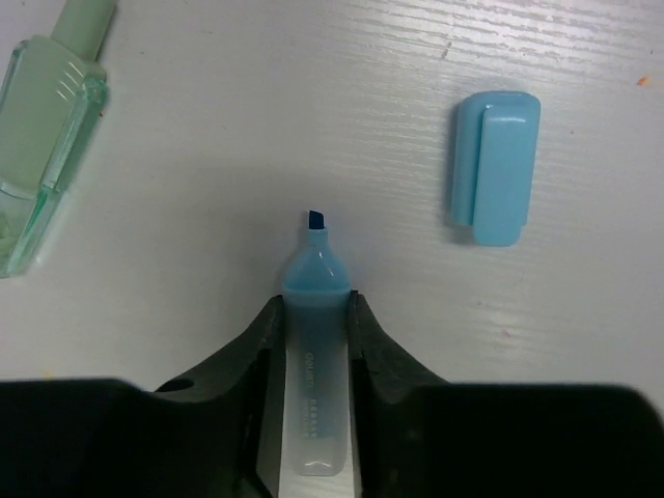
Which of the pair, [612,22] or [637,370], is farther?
[637,370]

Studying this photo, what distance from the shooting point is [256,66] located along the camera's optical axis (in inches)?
5.11

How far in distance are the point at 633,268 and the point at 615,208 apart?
0.076 feet

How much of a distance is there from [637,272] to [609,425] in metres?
0.14

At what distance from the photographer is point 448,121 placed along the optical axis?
5.16 inches

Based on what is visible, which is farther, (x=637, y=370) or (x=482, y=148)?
(x=637, y=370)

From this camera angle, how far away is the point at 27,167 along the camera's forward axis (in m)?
0.13

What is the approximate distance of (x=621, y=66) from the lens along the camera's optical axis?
0.12 m

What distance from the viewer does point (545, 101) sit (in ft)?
0.42

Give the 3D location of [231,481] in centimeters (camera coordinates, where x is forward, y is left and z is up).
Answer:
(6.9, 1.7, -3.9)

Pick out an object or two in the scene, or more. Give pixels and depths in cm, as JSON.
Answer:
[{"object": "tabletop", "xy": [208, 125], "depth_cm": 13.6}]

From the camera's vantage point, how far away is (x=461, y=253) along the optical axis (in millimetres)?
143

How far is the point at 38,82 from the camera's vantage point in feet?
0.41

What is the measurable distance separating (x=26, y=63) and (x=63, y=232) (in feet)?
0.19

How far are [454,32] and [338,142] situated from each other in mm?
48

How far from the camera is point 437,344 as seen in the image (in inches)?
6.00

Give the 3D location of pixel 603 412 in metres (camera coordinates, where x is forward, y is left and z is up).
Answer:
(0.032, -0.021, -0.013)

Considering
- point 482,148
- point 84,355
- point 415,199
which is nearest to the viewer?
point 482,148
